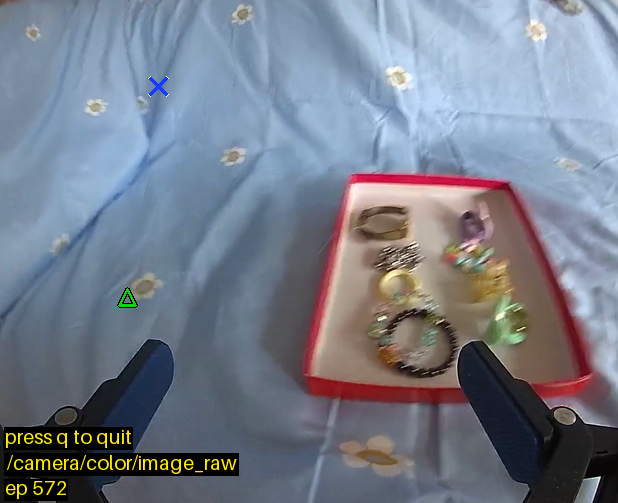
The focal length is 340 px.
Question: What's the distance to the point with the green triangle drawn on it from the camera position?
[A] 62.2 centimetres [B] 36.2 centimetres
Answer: [B]

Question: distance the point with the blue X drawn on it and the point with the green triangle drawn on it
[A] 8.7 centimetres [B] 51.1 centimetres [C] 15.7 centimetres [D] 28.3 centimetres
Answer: [B]

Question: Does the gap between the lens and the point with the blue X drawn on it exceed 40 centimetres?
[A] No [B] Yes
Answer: [B]

